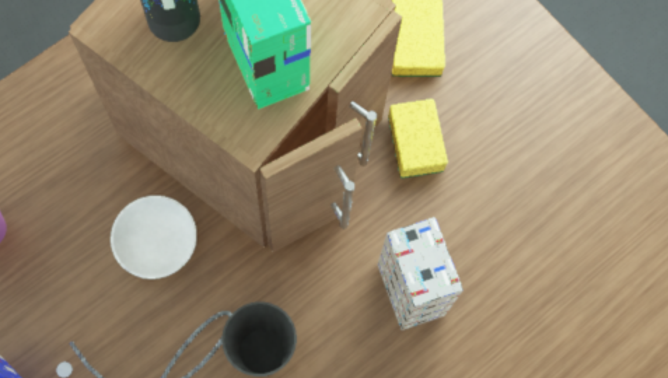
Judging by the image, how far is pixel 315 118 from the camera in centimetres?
146.4

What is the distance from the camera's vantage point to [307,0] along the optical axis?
3.835ft

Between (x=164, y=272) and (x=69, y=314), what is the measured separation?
138 millimetres

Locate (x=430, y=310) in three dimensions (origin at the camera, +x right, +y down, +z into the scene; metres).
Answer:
(0.121, 0.151, 1.304)

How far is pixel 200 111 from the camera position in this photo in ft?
3.690

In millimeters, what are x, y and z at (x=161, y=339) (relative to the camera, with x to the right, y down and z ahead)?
(-228, 199, 1377)

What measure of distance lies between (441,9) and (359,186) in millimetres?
289

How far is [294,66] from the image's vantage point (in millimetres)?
1061

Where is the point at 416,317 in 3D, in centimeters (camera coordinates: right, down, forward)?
(10.4, 16.2, 132.0)

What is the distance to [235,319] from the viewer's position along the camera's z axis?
1297 mm

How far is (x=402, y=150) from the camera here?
4.679 feet

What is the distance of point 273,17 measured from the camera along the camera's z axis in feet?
3.211

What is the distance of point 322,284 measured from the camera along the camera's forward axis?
1.405m

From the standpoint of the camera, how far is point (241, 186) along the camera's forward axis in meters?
1.204

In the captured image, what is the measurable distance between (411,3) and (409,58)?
87 mm
